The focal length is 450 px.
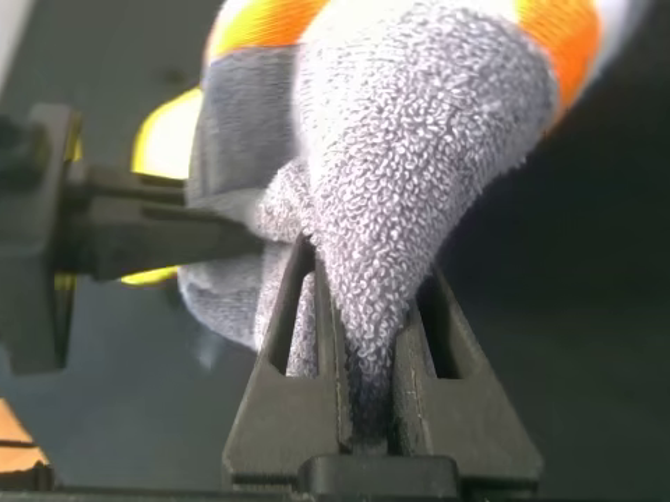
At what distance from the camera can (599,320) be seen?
20.2cm

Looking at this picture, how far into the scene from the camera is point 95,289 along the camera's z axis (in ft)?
1.376

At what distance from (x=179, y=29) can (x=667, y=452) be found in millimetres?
476

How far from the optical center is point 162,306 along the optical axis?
0.362m

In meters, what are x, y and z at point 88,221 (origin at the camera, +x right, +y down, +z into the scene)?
(-0.088, -0.011, 0.158)

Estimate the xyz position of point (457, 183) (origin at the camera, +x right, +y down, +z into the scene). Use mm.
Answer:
(29, -16, 109)

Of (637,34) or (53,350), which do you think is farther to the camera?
(637,34)

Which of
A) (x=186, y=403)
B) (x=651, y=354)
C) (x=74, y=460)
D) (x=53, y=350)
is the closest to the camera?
(x=53, y=350)

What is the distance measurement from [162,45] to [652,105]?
413 mm

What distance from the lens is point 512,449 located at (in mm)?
80

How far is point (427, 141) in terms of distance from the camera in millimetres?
106

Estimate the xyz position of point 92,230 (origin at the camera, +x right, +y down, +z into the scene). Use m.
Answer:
(-0.086, -0.007, 0.158)

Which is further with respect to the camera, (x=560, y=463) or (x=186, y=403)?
(x=186, y=403)

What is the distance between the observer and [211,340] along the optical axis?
32.7cm

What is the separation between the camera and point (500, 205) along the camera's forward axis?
23.6cm

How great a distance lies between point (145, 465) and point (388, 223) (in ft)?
1.073

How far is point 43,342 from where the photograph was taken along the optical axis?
0.146m

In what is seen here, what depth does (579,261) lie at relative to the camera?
0.212 m

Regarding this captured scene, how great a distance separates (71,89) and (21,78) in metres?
0.166

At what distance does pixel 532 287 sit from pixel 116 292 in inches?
13.51

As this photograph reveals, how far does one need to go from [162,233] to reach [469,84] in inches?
4.82

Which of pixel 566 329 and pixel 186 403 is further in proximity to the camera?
pixel 186 403

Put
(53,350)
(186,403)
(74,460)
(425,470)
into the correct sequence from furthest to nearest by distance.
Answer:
(74,460), (186,403), (53,350), (425,470)
